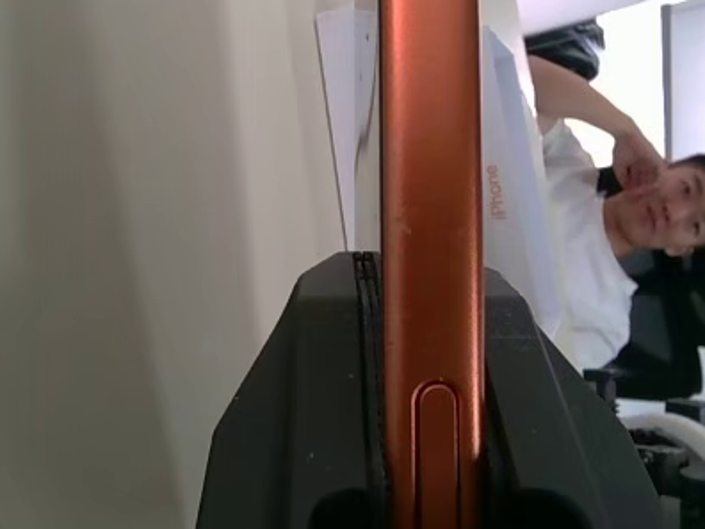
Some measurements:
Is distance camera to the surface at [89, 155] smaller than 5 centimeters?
No
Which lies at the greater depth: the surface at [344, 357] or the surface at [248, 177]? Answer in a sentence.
Depth comparison of the surface at [344, 357] and the surface at [248, 177]: the farther is the surface at [248, 177].
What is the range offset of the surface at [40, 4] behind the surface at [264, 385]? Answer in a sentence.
The camera's distance to the surface at [40, 4] is greater than its distance to the surface at [264, 385] by 3.4 centimeters.
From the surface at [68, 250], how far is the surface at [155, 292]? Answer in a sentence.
distance from the surface at [68, 250] to the surface at [155, 292] is roughly 2.1 centimeters
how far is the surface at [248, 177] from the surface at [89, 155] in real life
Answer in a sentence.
The direct distance between the surface at [89, 155] and the surface at [248, 177] works out to 5.2 centimeters.
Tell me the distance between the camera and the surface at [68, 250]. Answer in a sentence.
The photo places the surface at [68, 250] at a depth of 10.5 centimeters.
